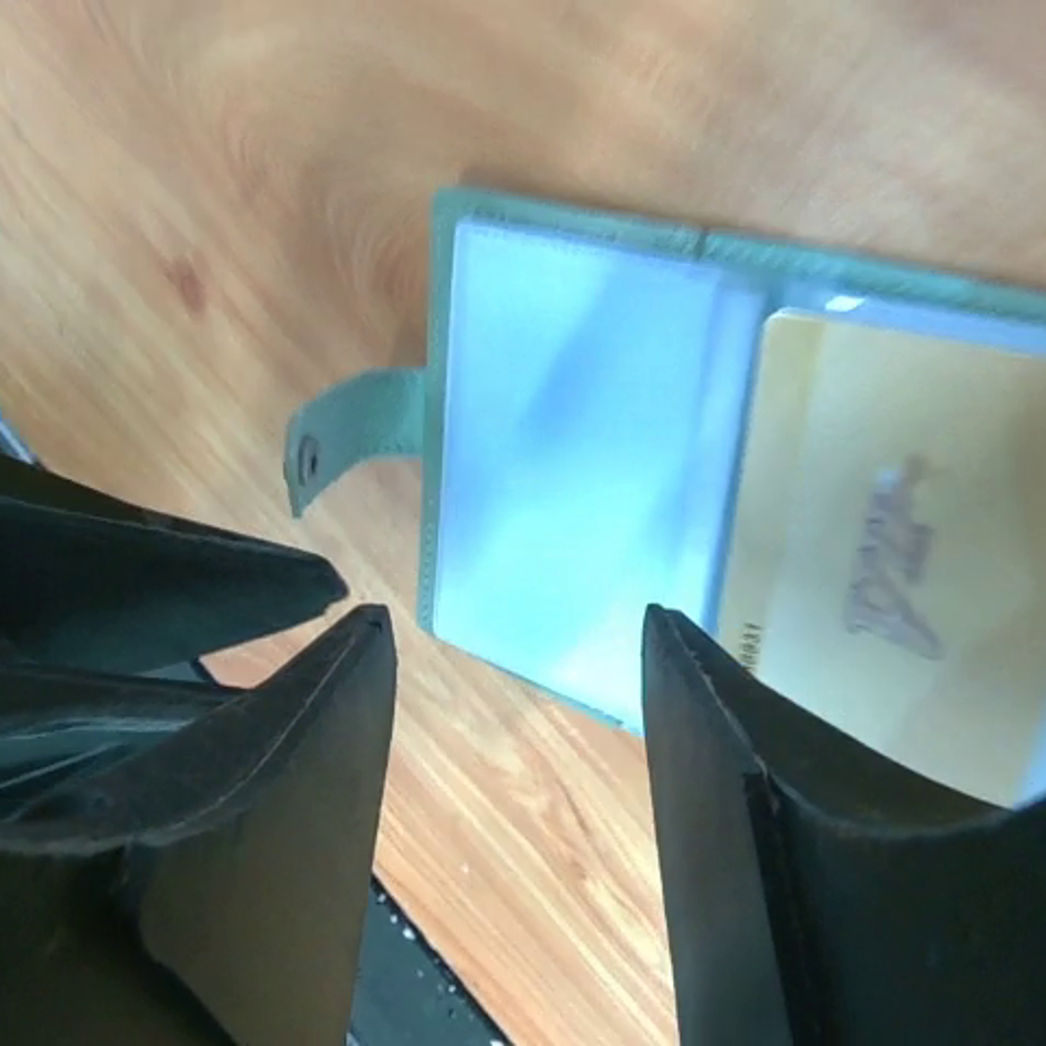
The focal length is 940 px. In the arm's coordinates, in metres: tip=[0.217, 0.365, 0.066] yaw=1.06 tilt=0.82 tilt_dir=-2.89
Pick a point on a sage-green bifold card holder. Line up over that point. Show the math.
Sage-green bifold card holder: at (1016, 511)
Where the gripper would land: (618, 553)
Error right in the picture ≈ 0.068 m
Error up in the picture ≈ 0.020 m
Picture right, in the arm's axes = (cos(yaw), sin(yaw)) = (cos(1.06), sin(1.06)) = (0.489, 0.872)
Picture up, in the arm's axes = (-sin(yaw), cos(yaw)) = (-0.872, 0.489)
Move = error right · picture right + error up · picture up = 0.068 · (0.489, 0.872) + 0.020 · (-0.872, 0.489) = (0.016, 0.069) m
Goal = tip + move = (0.217, 0.365) + (0.016, 0.069) = (0.233, 0.434) m
Length of the move = √(0.016² + 0.069²) = 0.071 m
Lined up to begin with (within 0.02 m)? 0.071 ≥ 0.02, so no
